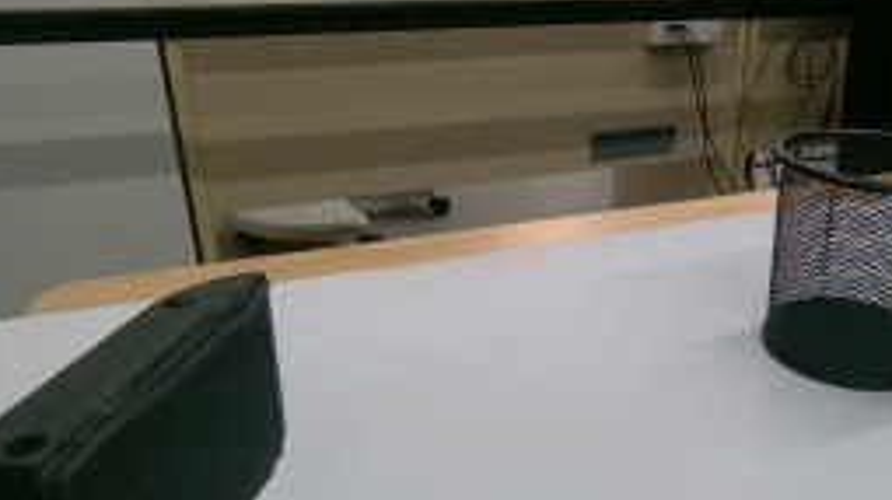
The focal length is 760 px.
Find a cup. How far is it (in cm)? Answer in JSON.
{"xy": [876, 190], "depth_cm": 30.3}
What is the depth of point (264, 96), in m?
1.369
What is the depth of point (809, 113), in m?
1.838
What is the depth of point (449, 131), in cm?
153.1
